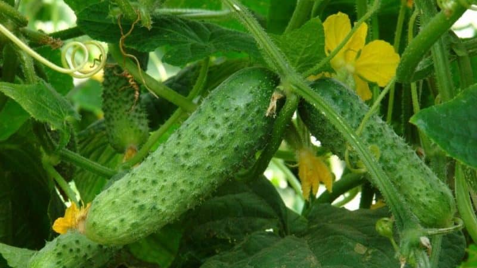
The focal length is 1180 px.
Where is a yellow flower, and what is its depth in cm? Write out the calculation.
Pixel: (359, 55)
Endpoints: (325, 20), (386, 84)
Size in pixels = √((386 - 325)² + (84 - 20)²) = 88 px
True size ≈ 4.4 cm
Distance from the camera = focal length · true size / size in pixels = 1180 · 4.4 / 88 = 59.0 cm
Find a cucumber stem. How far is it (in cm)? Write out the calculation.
Pixel: (151, 81)
Endpoints: (108, 46), (192, 111)
Size in pixels = √((192 - 108)² + (111 - 46)²) = 106 px
True size ≈ 5.5 cm
Distance from the camera = focal length · true size / size in pixels = 1180 · 5.5 / 106 = 61.2 cm
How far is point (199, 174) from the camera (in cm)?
51.1
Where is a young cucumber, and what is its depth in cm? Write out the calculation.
Pixel: (188, 161)
Endpoints: (96, 241), (277, 80)
Size in pixels = √((277 - 96)² + (241 - 80)²) = 242 px
True size ≈ 10.5 cm
Distance from the camera = focal length · true size / size in pixels = 1180 · 10.5 / 242 = 51.2 cm
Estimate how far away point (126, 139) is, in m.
0.620
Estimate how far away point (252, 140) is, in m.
0.520
